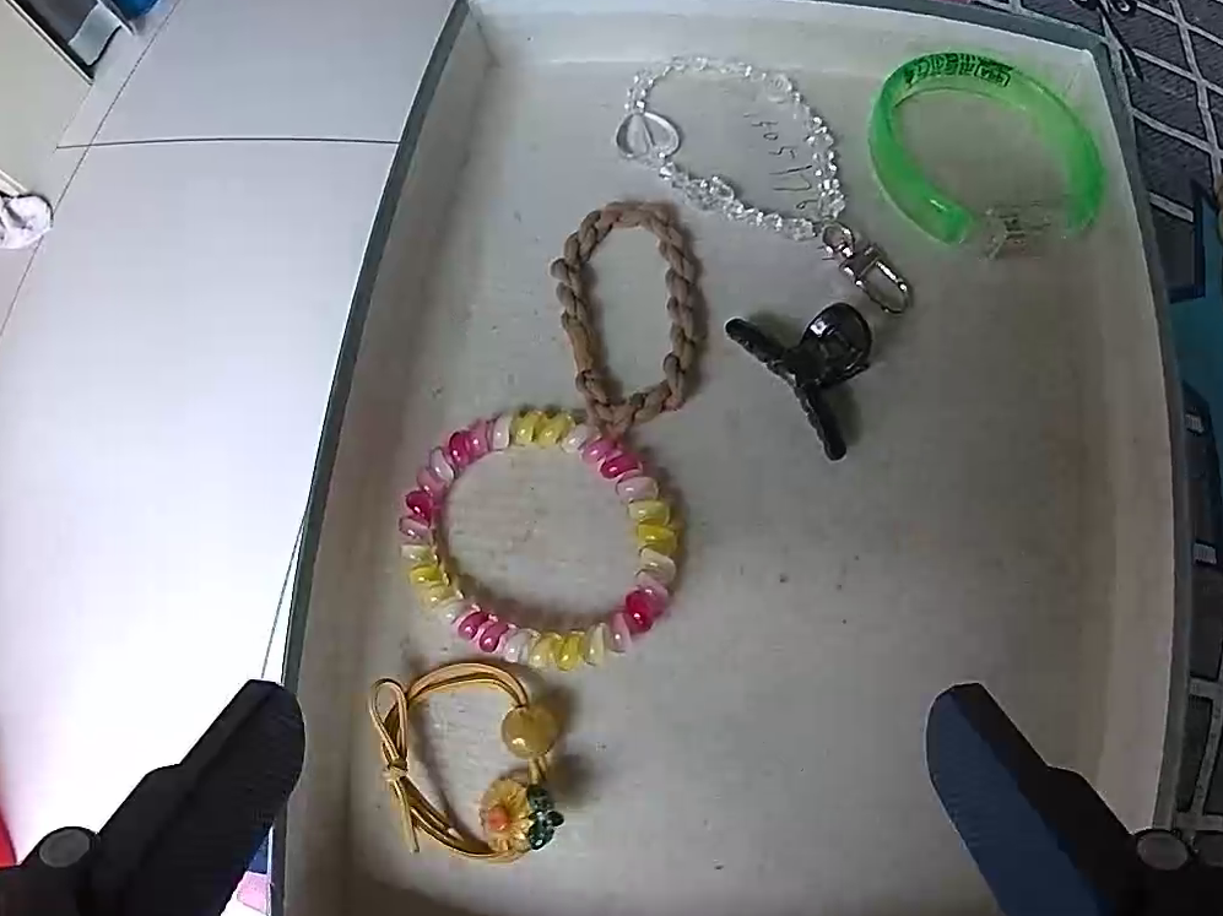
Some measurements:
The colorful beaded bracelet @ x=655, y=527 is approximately 0.072m in width.
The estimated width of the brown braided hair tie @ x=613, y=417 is 0.036m.
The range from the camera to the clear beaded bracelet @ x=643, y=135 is 0.216m.
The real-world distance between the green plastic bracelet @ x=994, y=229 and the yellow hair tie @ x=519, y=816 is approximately 0.199m.
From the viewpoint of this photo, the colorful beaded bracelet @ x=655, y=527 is 0.181m away.
